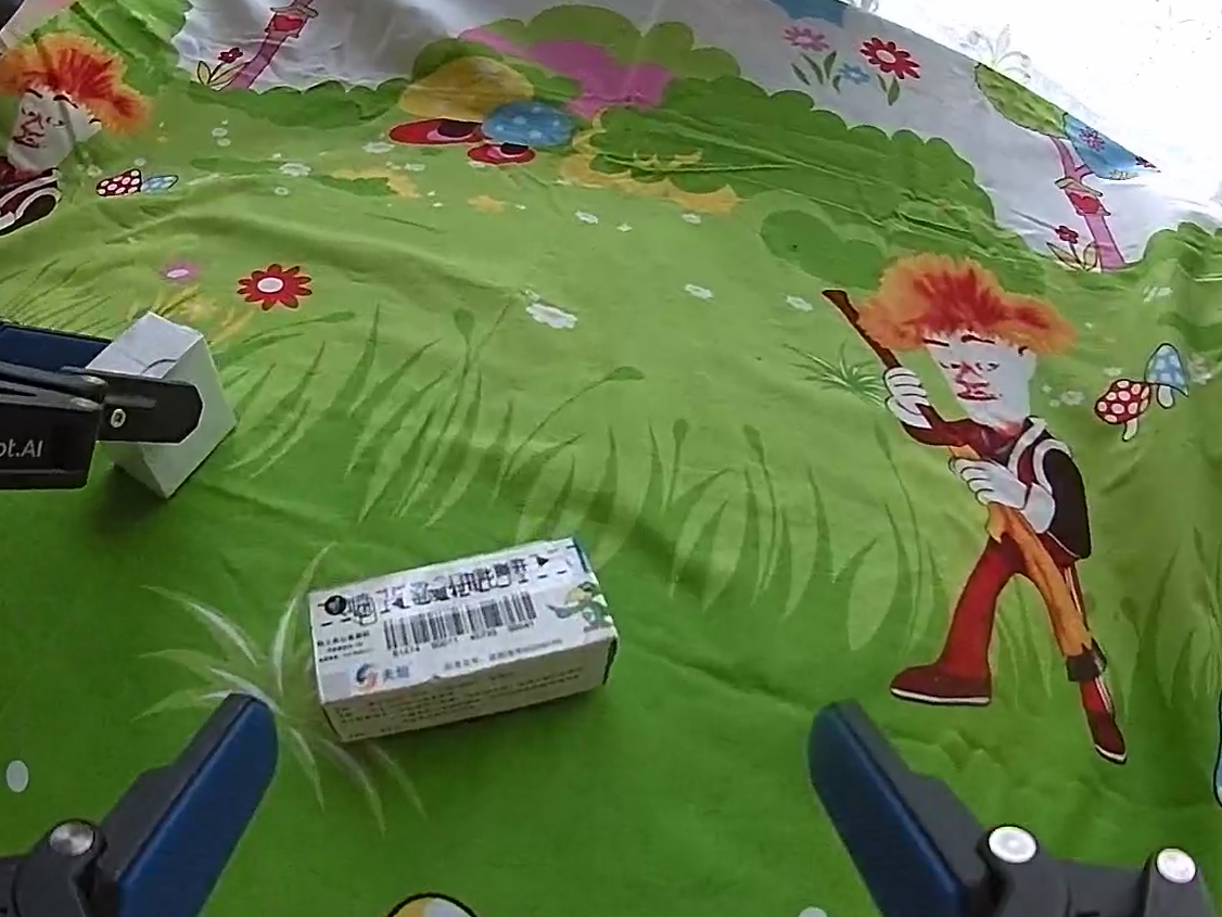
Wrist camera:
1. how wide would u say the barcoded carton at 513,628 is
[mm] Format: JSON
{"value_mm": 40}
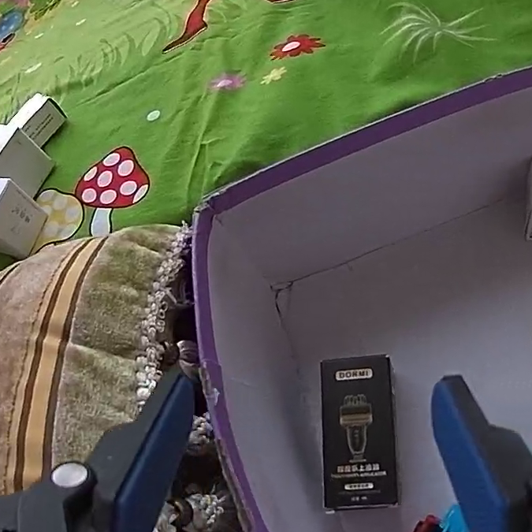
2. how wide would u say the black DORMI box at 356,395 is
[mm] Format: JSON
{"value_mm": 37}
